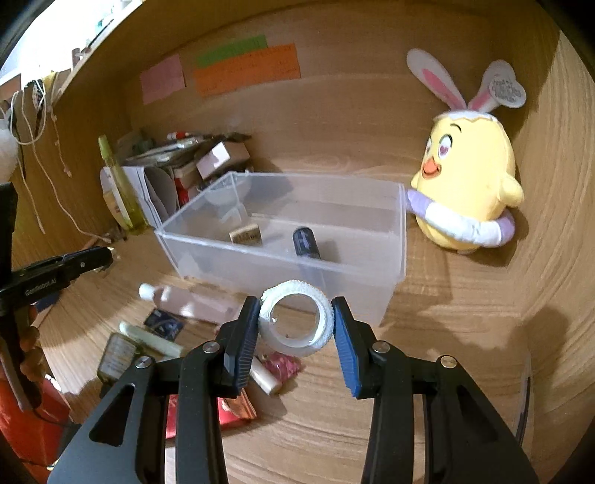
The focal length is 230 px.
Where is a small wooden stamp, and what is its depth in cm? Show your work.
Position in the image: (245, 235)
Endpoints: (230, 238), (260, 233)
Apparent span = sqrt((260 - 230)^2 + (238 - 233)^2) = 30 px
Physical span ≈ 4.1 cm
Distance from the camera = focal length * physical span / apparent span = 230 * 4.1 / 30 = 31.4 cm
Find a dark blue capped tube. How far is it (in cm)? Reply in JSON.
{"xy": [306, 244], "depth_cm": 25.5}
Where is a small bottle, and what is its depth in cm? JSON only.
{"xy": [186, 300], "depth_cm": 23.9}
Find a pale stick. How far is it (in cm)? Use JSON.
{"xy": [153, 341], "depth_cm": 19.3}
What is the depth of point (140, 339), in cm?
19.6
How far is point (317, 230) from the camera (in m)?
0.324
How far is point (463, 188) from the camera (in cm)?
18.2
